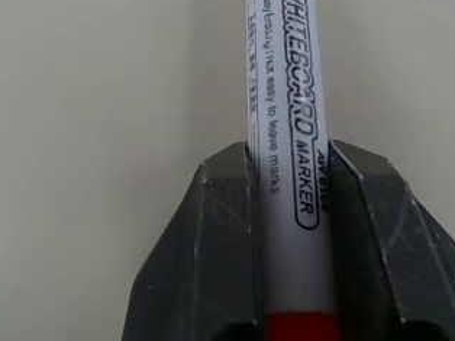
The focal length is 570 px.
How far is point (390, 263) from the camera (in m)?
0.064
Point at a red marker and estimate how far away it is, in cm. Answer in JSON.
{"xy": [284, 87], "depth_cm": 9.7}
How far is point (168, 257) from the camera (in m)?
0.069
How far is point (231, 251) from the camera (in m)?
0.067
